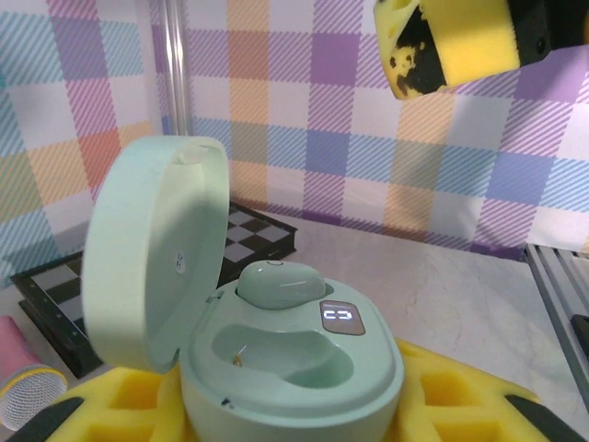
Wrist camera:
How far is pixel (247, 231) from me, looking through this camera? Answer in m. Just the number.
0.585
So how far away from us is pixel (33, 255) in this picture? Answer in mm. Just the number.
555
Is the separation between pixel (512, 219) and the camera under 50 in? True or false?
True
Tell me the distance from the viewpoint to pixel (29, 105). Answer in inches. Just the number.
20.2
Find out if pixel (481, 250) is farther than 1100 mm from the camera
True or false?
False
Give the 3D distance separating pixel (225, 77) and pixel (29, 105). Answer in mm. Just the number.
365
